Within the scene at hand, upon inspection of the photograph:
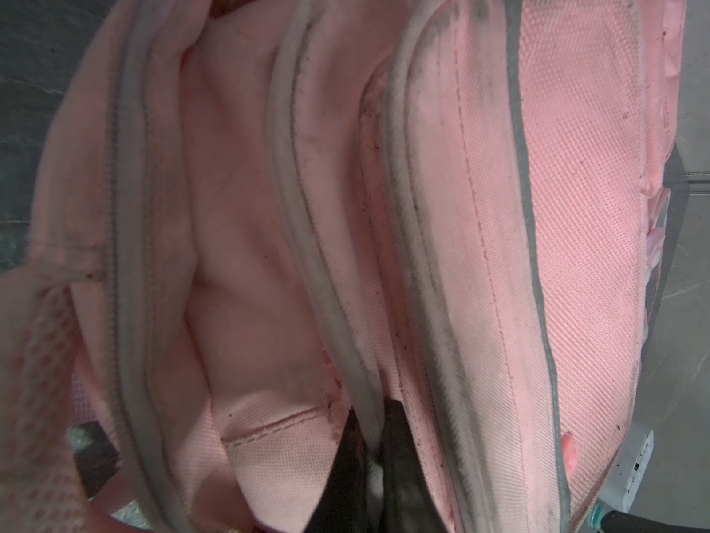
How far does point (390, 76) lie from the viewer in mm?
63

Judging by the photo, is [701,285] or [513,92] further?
[701,285]

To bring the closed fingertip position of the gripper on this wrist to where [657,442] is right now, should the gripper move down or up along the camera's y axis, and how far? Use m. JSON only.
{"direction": "down", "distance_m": 0.296}

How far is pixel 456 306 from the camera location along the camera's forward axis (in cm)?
7.8

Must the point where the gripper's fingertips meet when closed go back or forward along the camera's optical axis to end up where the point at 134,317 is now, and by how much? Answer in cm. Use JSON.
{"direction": "back", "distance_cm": 2.0}

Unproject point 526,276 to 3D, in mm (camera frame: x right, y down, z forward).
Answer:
(51, 3, 84)

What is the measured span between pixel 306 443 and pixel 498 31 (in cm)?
12.0

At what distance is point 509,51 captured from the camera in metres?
0.068

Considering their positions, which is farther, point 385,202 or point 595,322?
point 595,322

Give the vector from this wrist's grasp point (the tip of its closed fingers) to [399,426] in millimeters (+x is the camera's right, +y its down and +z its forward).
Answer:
(5, -6, -14)

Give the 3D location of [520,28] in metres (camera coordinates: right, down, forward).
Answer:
(0.042, -0.056, 0.070)

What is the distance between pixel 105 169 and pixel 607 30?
15.0 centimetres

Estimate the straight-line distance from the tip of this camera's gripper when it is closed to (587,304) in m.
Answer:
0.097

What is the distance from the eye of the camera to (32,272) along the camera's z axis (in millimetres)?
74

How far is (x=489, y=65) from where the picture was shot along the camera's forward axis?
0.221 feet

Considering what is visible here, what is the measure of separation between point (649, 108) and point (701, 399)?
770mm

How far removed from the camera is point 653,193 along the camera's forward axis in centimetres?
12.8

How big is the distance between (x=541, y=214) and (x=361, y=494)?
90 mm

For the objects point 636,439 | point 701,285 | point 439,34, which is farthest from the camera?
point 701,285

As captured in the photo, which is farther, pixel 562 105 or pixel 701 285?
pixel 701 285

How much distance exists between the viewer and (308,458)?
9.8 centimetres

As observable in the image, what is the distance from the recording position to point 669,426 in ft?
1.877

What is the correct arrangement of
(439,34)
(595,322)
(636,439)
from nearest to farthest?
(439,34) < (595,322) < (636,439)

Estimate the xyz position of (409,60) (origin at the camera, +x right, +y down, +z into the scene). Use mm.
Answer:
(12, -42, 63)

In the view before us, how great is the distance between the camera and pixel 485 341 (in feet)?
0.273

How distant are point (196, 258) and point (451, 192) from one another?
0.074m

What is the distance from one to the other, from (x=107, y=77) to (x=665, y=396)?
36.32 inches
